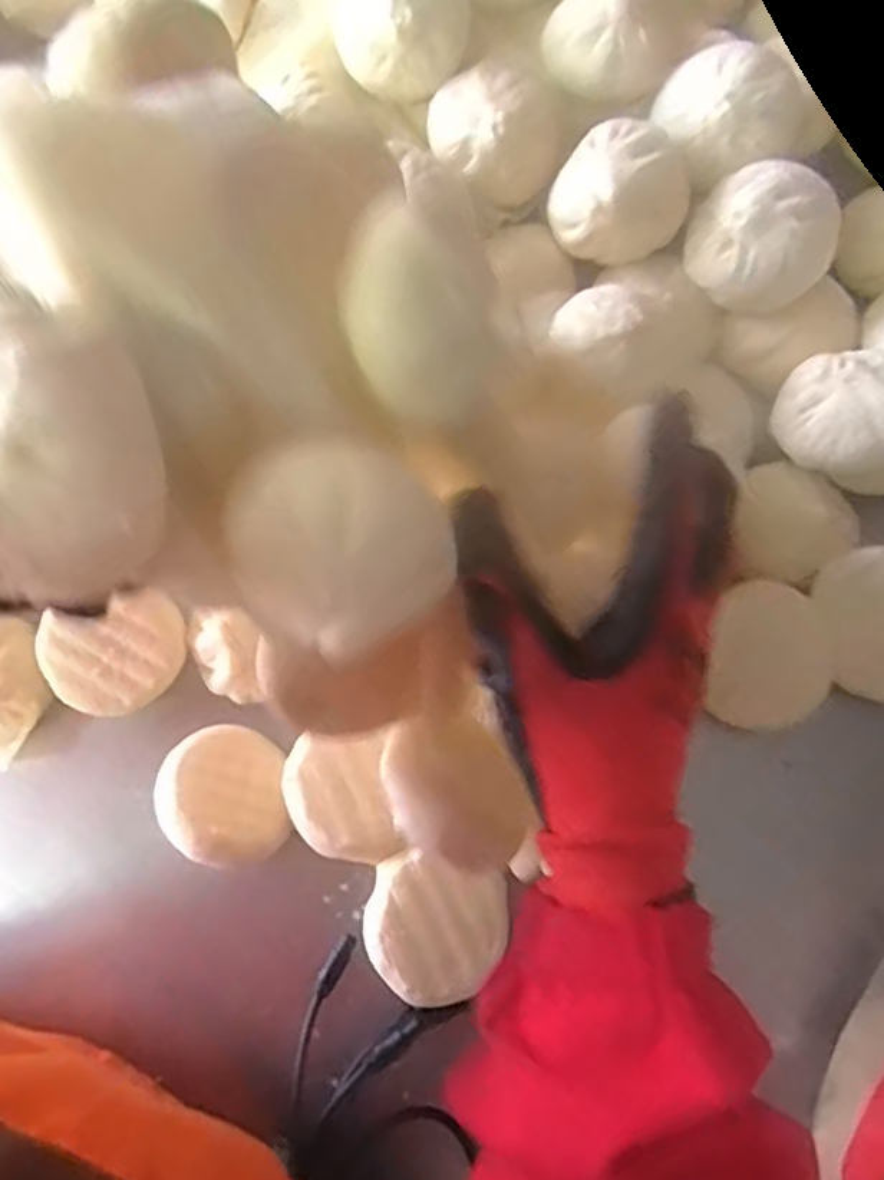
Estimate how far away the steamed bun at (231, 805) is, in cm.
46.9
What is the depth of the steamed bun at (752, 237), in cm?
49.3
